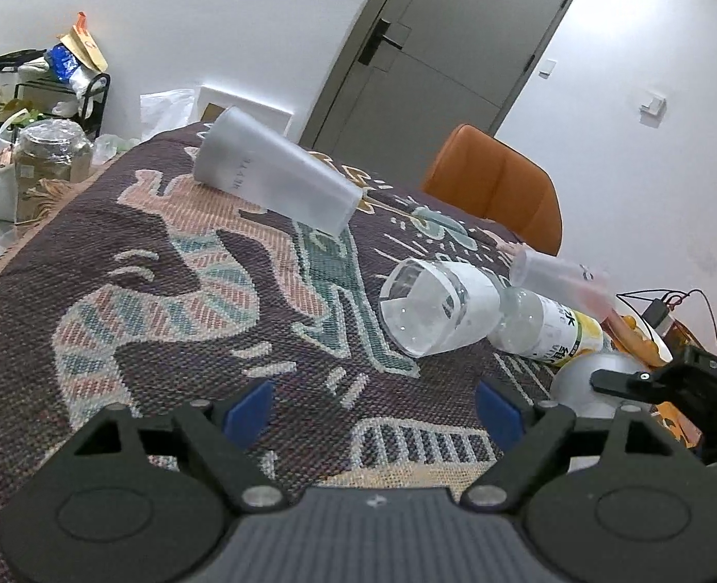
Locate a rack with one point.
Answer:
[44, 103]

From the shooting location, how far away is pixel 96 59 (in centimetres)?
114.8

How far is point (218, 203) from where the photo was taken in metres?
0.324

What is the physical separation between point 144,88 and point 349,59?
959 millimetres

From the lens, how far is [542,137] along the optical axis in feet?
4.814

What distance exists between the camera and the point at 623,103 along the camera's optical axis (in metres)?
1.053

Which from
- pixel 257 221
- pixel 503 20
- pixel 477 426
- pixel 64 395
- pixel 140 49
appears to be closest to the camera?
pixel 64 395

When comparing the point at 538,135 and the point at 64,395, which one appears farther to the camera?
the point at 538,135

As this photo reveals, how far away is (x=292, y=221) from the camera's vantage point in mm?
355

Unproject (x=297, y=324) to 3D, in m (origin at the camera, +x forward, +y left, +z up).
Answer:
(0.254, 0.041, -0.022)

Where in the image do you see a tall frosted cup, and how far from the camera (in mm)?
(276, 177), 336 mm

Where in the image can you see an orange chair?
(498, 188)

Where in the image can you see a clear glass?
(439,309)

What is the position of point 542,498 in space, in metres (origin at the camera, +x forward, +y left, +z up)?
(0.054, -0.031, -0.036)

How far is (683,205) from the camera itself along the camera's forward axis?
0.809m

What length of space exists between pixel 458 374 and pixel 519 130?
172.8 centimetres

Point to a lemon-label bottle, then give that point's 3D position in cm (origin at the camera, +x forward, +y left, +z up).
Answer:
(547, 330), at (31.7, -17.1, -3.5)

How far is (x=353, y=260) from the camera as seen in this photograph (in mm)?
352

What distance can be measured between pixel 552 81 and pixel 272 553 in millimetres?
1961

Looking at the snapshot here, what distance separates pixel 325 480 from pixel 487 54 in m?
1.960

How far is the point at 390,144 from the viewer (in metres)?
1.783
